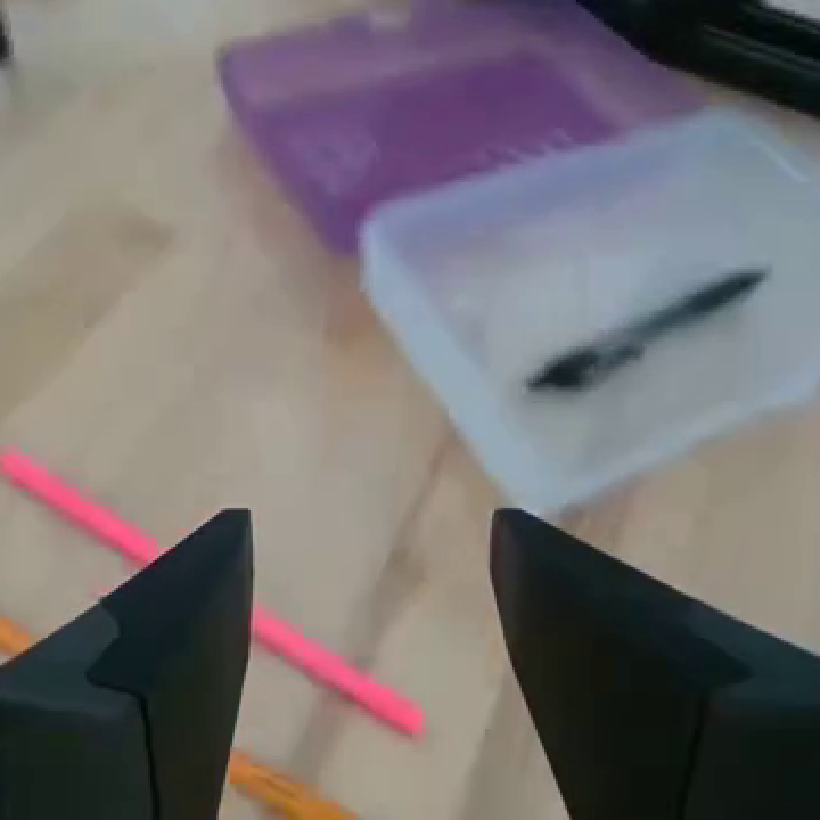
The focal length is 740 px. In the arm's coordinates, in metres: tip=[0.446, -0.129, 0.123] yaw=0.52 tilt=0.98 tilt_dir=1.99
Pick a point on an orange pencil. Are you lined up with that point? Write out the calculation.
Orange pencil: pixel (244, 777)
Spot straight below the gripper: (282, 735)
Gap right in the image: about -0.011 m
Gap up in the image: about -0.012 m
Image right, in the arm's axes = (cos(yaw), sin(yaw)) = (cos(0.52), sin(0.52)) = (0.868, 0.497)
Image up, in the arm's axes = (-sin(yaw), cos(yaw)) = (-0.497, 0.868)
Move = gap right * image right + gap up * image up = -0.011 * (0.868, 0.497) + (-0.012) * (-0.497, 0.868) = (-0.004, -0.016) m
Target = tip + move = (0.446, -0.129) + (-0.004, -0.016) = (0.442, -0.145) m
Length of the move = sqrt((-0.004)^2 + (-0.016)^2) = 0.016 m
Lined up (within 0.02 m)? 0.016 < 0.02, so yes
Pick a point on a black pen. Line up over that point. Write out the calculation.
Black pen: pixel (572, 372)
Spot straight below the gripper: (282, 735)
Gap right in the image: about 0.110 m
Gap up in the image: about 0.133 m
Image right, in the arm's axes = (cos(yaw), sin(yaw)) = (cos(0.52), sin(0.52)) = (0.868, 0.497)
Image up, in the arm's axes = (-sin(yaw), cos(yaw)) = (-0.497, 0.868)
Move = gap right * image right + gap up * image up = 0.110 * (0.868, 0.497) + 0.133 * (-0.497, 0.868) = (0.029, 0.170) m
Target = tip + move = (0.446, -0.129) + (0.029, 0.170) = (0.475, 0.041) m
Length of the move = sqrt(0.029^2 + 0.170^2) = 0.172 m
Lined up before the move (within 0.02 m)? 0.172 >= 0.02, so no
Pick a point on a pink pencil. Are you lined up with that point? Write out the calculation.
Pink pencil: pixel (390, 707)
Spot straight below the gripper: (282, 735)
Gap right in the image: about 0.031 m
Gap up in the image: about 0.008 m
Image right, in the arm's axes = (cos(yaw), sin(yaw)) = (cos(0.52), sin(0.52)) = (0.868, 0.497)
Image up, in the arm's axes = (-sin(yaw), cos(yaw)) = (-0.497, 0.868)
Move = gap right * image right + gap up * image up = 0.031 * (0.868, 0.497) + 0.008 * (-0.497, 0.868) = (0.023, 0.022) m
Target = tip + move = (0.446, -0.129) + (0.023, 0.022) = (0.469, -0.107) m
Length of the move = sqrt(0.023^2 + 0.022^2) = 0.032 m
Lined up (within 0.02 m)? 0.032 >= 0.02, so no
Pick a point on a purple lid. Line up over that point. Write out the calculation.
Purple lid: pixel (397, 101)
Spot straight below the gripper: (282, 735)
Gap right in the image: about 0.052 m
Gap up in the image: about 0.309 m
Image right, in the arm's axes = (cos(yaw), sin(yaw)) = (cos(0.52), sin(0.52)) = (0.868, 0.497)
Image up, in the arm's axes = (-sin(yaw), cos(yaw)) = (-0.497, 0.868)
Move = gap right * image right + gap up * image up = 0.052 * (0.868, 0.497) + 0.309 * (-0.497, 0.868) = (-0.108, 0.294) m
Target = tip + move = (0.446, -0.129) + (-0.108, 0.294) = (0.338, 0.165) m
Length of the move = sqrt((-0.108)^2 + 0.294^2) = 0.313 m
Lined up before the move (within 0.02 m)? 0.313 >= 0.02, so no
